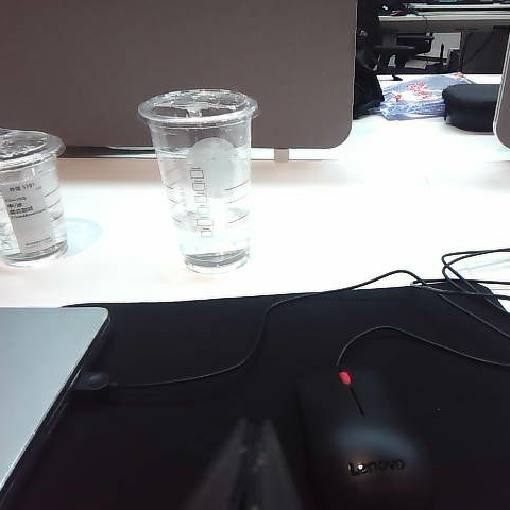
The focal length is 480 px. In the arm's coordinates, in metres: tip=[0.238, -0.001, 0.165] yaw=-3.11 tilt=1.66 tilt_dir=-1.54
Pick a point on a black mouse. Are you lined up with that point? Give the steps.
Black mouse: pixel (366, 440)
Where the gripper would land if lowered vertically: below the image
Error right in the image ~ 0.039 m
Error up in the image ~ 0.108 m
Image right, in the arm's axes = (cos(yaw), sin(yaw)) = (cos(-3.11), sin(-3.11)) = (-1.000, -0.032)
Image up, in the arm's axes = (-sin(yaw), cos(yaw)) = (0.032, -1.000)
Move = error right * image right + error up * image up = 0.039 * (-1.000, -0.032) + 0.108 * (0.032, -1.000) = (-0.036, -0.109) m
Target = tip + move = (0.238, -0.001) + (-0.036, -0.109) = (0.202, -0.110) m
Distance to move = sqrt((-0.036)**2 + (-0.109)**2) = 0.115 m
Lined up (within 0.02 m)? 0.115 >= 0.02, so no
